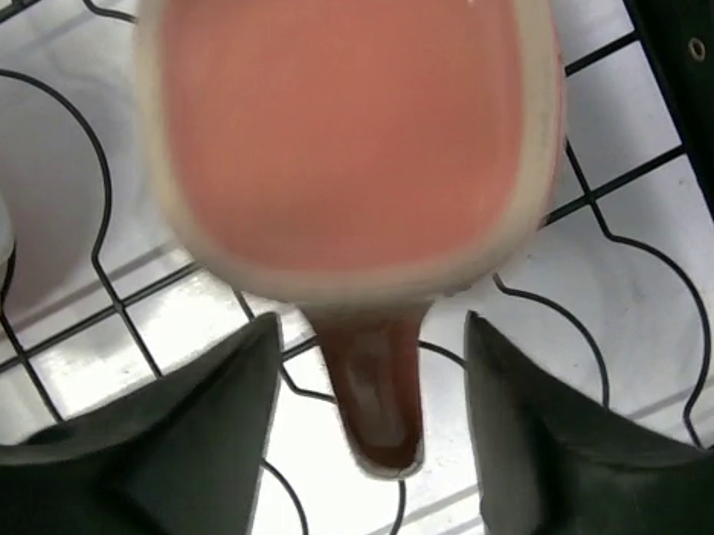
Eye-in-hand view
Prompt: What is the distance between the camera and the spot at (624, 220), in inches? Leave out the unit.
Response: 7.0

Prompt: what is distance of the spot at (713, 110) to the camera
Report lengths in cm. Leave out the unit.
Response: 15.2

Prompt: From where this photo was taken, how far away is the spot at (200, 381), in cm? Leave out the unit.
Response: 10.2

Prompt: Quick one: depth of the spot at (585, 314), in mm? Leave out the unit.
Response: 185

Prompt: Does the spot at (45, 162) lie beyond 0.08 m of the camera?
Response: Yes.

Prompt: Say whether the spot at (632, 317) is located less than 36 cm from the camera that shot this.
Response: Yes.

